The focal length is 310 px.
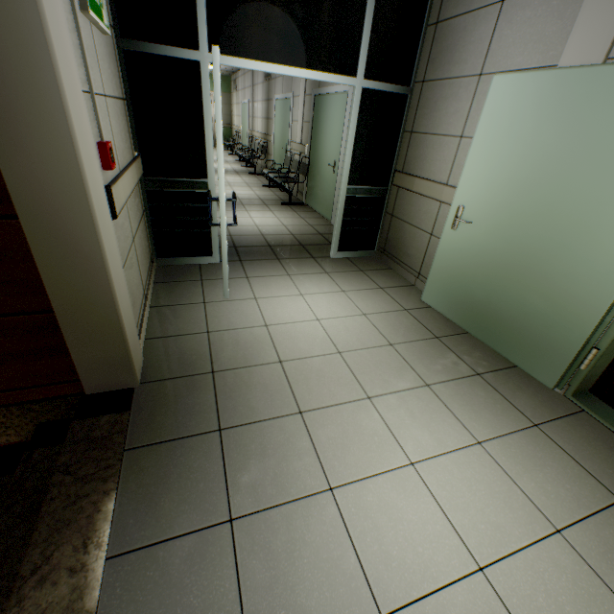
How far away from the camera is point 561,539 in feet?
4.82

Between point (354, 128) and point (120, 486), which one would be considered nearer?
point (120, 486)

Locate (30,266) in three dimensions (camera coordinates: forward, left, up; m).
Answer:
(1.50, 1.35, 0.20)

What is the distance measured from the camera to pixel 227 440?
1.75m

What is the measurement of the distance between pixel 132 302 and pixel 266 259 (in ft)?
6.75

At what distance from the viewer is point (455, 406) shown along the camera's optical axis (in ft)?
7.02

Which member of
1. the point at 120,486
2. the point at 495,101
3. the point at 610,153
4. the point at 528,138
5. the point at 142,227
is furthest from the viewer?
the point at 142,227

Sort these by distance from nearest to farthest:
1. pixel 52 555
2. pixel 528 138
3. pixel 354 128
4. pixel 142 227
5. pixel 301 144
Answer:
pixel 52 555 → pixel 528 138 → pixel 142 227 → pixel 354 128 → pixel 301 144

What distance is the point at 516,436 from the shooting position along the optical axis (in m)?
1.97

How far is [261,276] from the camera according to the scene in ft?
11.8

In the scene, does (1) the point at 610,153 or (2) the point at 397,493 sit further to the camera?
(1) the point at 610,153

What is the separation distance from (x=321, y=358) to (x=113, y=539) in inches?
62.6

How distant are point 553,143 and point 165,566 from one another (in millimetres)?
3254

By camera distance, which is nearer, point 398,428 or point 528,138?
point 398,428

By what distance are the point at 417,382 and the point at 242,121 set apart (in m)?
14.9

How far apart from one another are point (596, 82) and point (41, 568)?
3.74 meters

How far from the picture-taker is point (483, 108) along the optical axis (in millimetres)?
2506

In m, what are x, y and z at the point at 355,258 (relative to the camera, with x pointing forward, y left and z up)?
(4.41, -0.70, 0.70)

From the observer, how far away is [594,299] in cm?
202

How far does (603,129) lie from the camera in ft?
6.12

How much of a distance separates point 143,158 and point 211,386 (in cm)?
244

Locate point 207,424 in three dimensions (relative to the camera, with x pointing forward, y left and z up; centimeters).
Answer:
(183, 59, -70)

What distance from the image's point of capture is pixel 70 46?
1.33m
